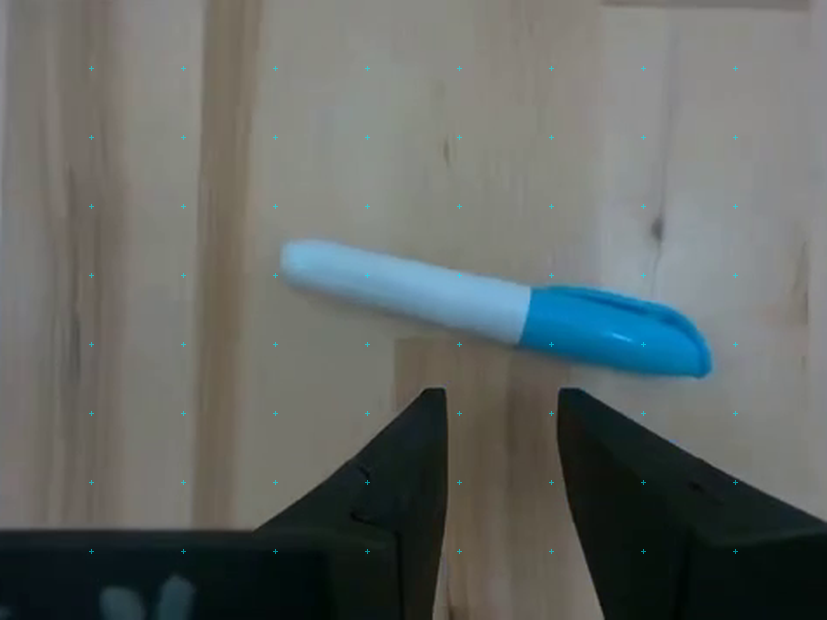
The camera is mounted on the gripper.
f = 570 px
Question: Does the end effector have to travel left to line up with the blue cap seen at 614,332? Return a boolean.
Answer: false

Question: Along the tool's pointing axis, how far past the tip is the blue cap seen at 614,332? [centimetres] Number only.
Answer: 0.7

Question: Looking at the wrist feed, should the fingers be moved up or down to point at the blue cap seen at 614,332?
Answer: up

